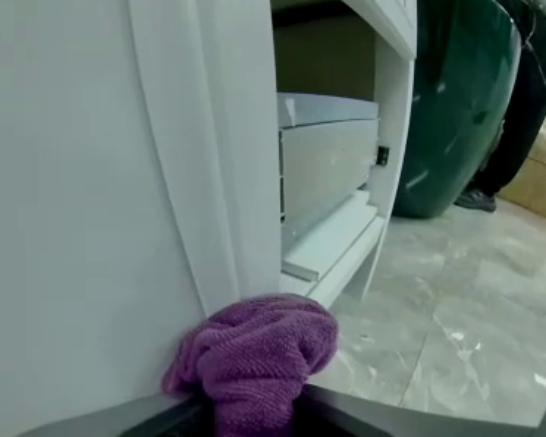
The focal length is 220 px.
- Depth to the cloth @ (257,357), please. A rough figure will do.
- Roughly 3 inches from the viewpoint.
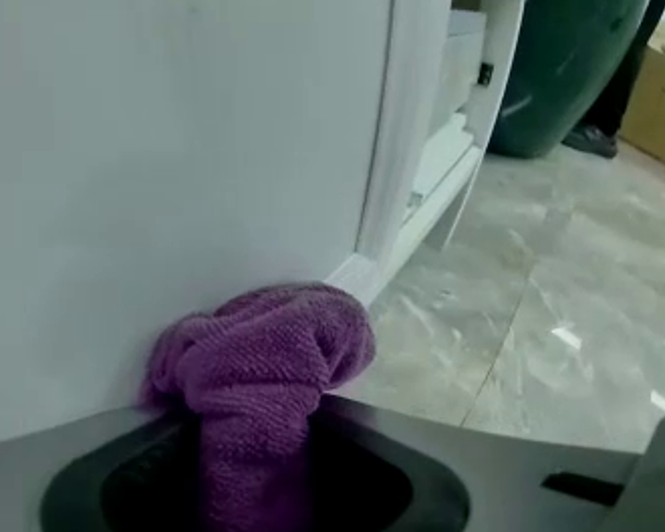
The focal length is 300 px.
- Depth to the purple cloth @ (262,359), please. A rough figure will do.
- Roughly 3 inches from the viewpoint.
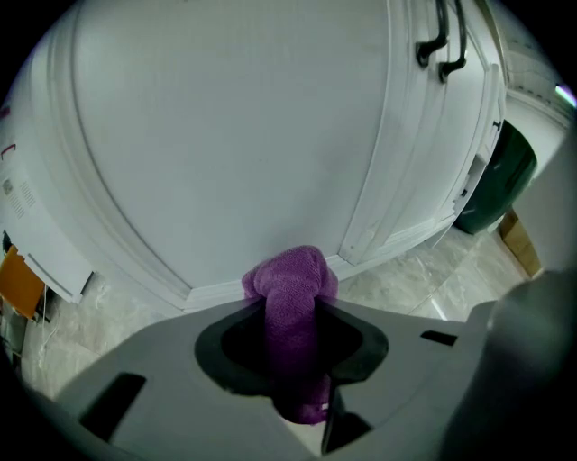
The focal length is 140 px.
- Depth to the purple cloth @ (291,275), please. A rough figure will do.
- Roughly 3 inches from the viewpoint.
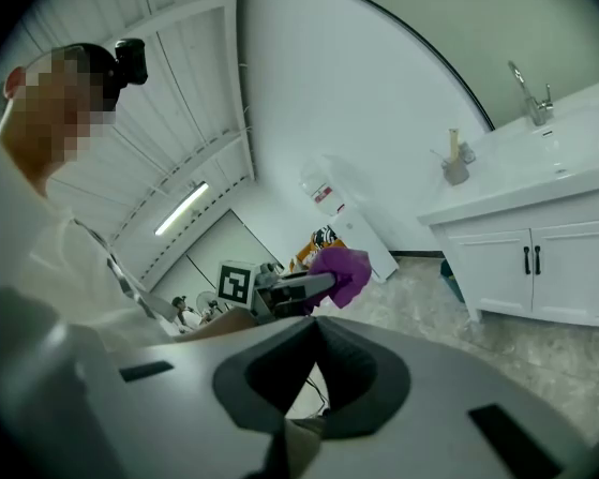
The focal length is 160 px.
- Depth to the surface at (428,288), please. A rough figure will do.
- Roughly 41 inches from the viewpoint.
